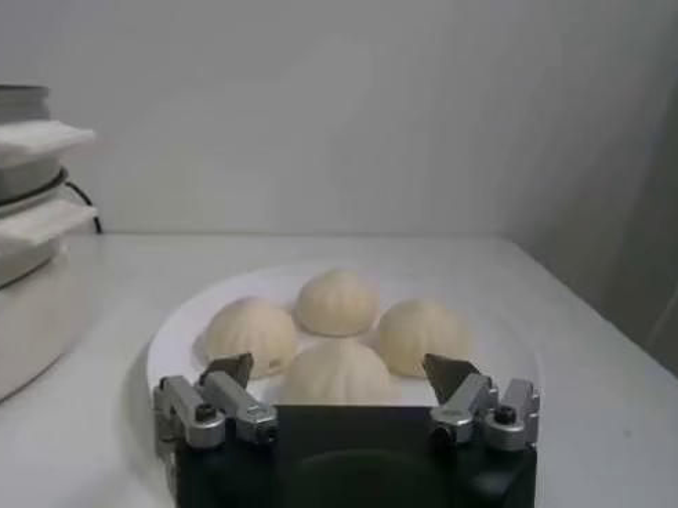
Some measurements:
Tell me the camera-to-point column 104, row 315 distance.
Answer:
17.8 inches
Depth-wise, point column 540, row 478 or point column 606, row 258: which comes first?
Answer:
point column 540, row 478
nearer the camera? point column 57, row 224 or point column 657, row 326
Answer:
point column 57, row 224
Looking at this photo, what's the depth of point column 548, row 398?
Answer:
14.4 inches
